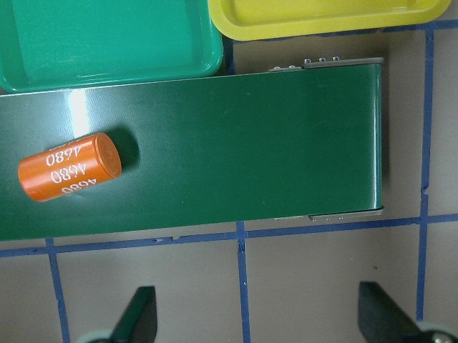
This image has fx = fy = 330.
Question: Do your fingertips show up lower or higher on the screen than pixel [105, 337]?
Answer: higher

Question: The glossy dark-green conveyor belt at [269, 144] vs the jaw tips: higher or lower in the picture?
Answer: higher

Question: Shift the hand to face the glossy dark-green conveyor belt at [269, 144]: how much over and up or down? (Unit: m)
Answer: 0.027 m to the right; 0.065 m up

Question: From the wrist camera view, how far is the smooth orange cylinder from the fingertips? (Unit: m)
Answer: 0.230 m

